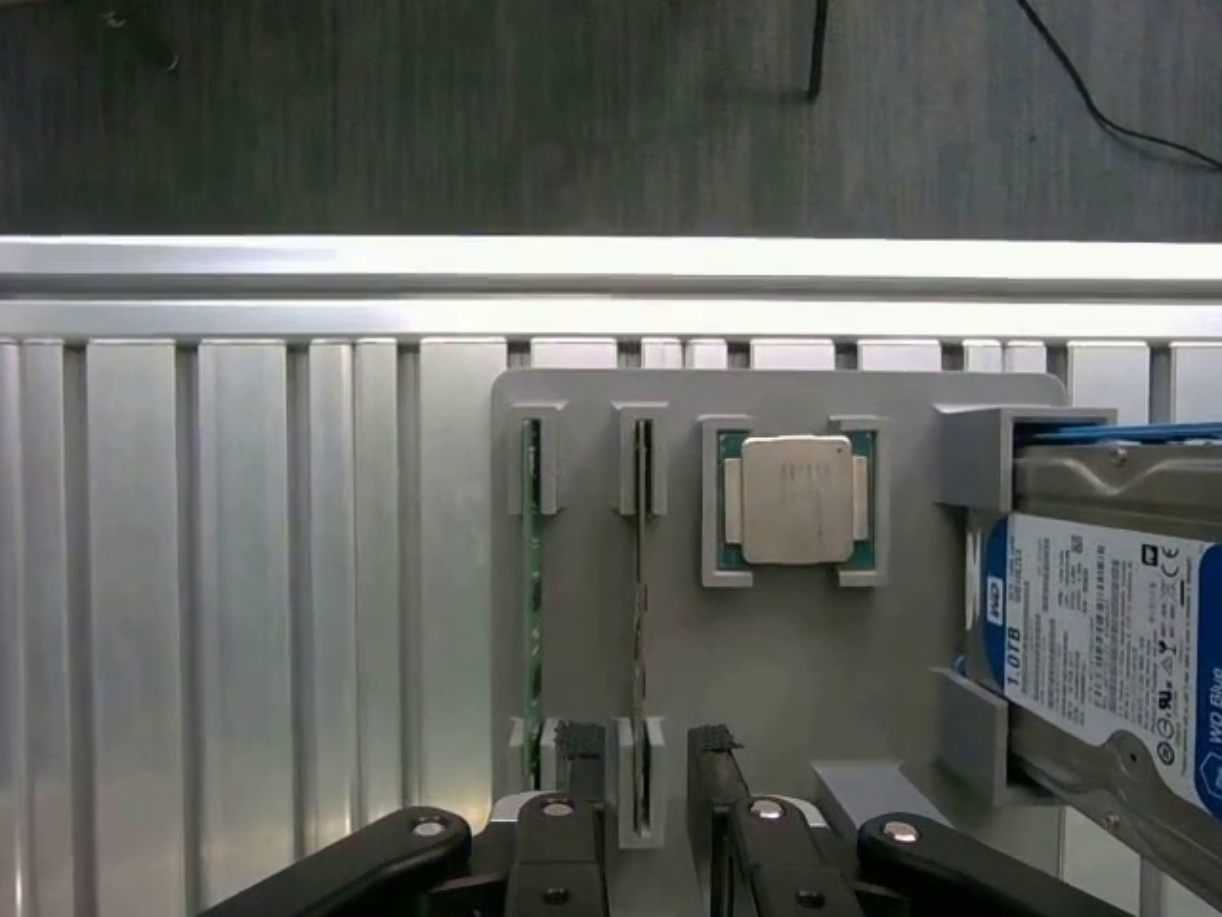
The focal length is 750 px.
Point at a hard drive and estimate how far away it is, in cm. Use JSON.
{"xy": [1096, 581], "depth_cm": 19.7}
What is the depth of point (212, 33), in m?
1.069
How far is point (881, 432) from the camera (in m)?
0.257
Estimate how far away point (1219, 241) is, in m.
1.155
